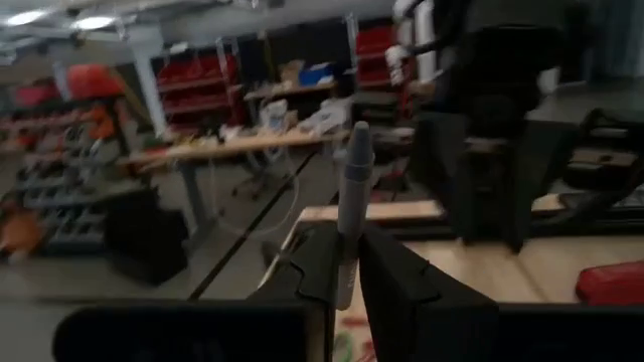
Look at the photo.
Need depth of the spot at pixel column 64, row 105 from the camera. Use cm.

Approximately 226.7 centimetres.

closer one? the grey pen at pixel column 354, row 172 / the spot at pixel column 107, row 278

the grey pen at pixel column 354, row 172

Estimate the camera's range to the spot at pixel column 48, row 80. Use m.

Approximately 2.395 metres.

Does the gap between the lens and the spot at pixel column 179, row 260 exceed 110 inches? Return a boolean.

false

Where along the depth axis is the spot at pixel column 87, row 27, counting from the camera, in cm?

The camera is 449.0 centimetres from the spot at pixel column 87, row 27.

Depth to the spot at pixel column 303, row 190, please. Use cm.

The camera is 335.7 centimetres from the spot at pixel column 303, row 190.

